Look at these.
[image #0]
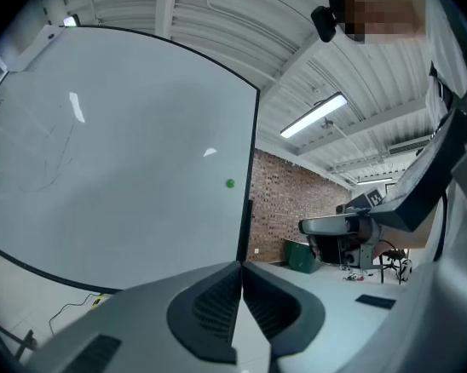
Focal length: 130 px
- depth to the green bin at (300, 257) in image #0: 2.73 m.
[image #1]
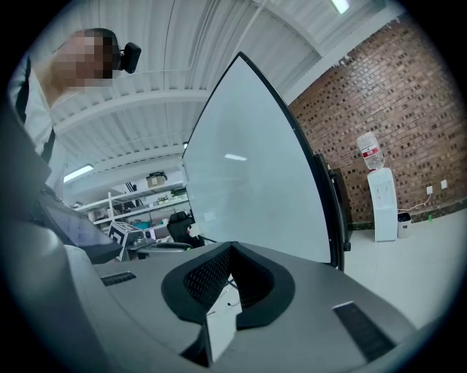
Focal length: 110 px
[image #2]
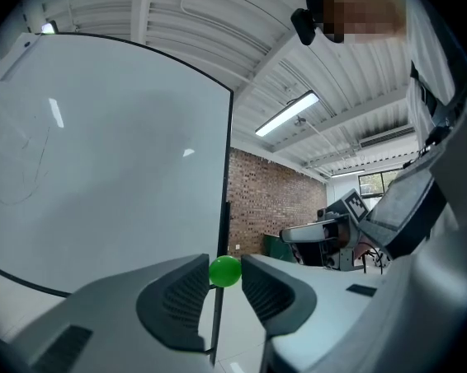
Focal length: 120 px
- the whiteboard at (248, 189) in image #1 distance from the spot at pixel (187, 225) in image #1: 2.17 m.
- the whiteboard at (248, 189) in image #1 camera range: 0.53 m.
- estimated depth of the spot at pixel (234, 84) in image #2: 2.00 m.
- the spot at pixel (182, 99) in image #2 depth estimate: 0.45 m.
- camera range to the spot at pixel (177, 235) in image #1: 2.06 m.
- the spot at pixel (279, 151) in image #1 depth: 0.37 m.
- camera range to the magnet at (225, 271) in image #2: 0.10 m.
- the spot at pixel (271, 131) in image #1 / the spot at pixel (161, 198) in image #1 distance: 3.16 m.
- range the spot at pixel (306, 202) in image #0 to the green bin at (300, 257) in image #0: 1.76 m.
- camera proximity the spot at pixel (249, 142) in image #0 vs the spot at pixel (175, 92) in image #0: The spot at pixel (175, 92) in image #0.
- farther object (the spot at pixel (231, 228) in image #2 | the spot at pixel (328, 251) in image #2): The spot at pixel (231, 228) in image #2.
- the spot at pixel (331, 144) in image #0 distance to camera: 3.14 m.
